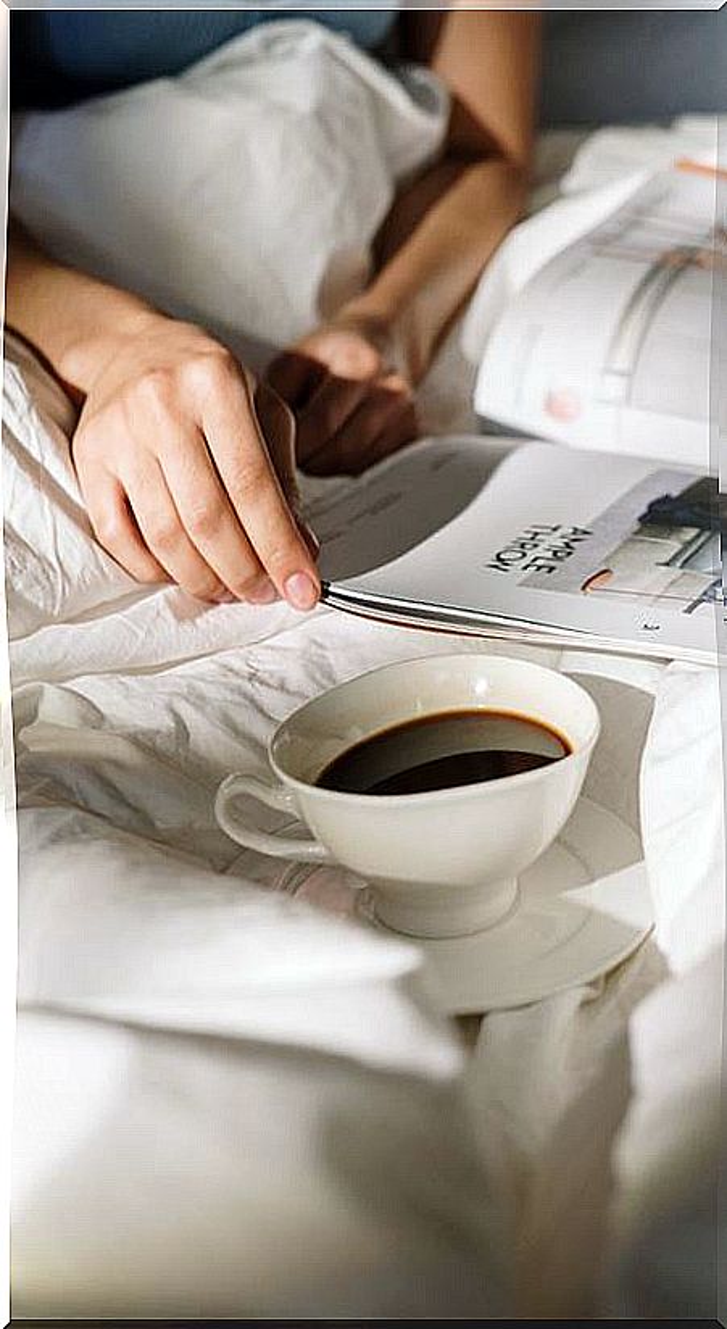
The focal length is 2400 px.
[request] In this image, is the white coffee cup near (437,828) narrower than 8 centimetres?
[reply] nope
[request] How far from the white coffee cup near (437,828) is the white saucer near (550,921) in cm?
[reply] Best guess: 4.8 centimetres.
